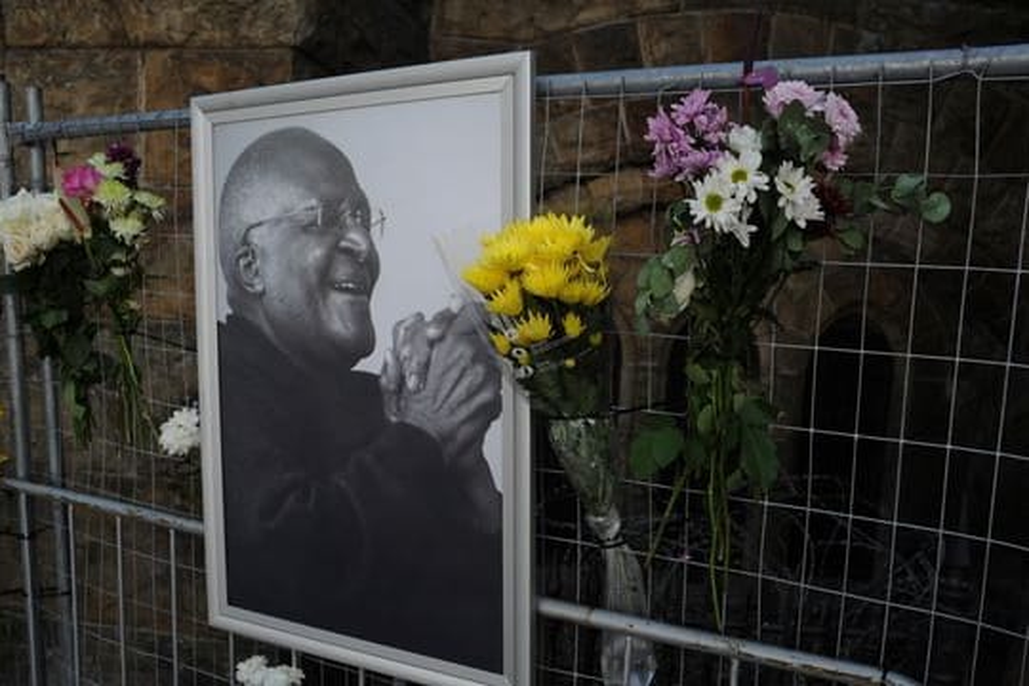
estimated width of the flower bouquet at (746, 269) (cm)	29
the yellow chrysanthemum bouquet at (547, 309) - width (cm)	13
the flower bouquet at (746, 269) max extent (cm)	56
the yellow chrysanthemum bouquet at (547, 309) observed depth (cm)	116
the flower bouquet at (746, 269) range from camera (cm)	110
